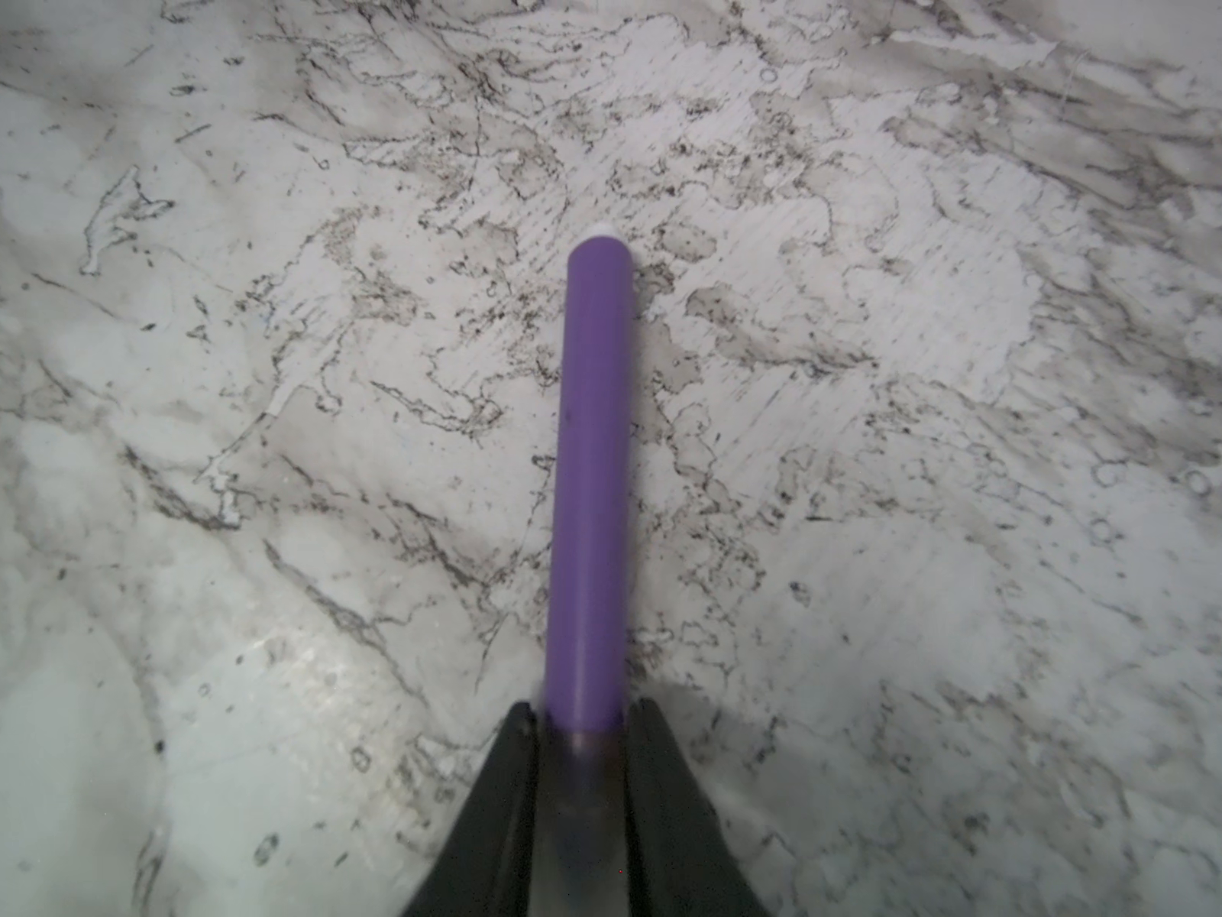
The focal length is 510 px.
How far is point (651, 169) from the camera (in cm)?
13.8
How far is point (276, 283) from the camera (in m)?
0.13
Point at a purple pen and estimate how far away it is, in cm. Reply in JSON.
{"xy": [583, 813], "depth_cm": 8.8}
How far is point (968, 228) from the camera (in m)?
0.13
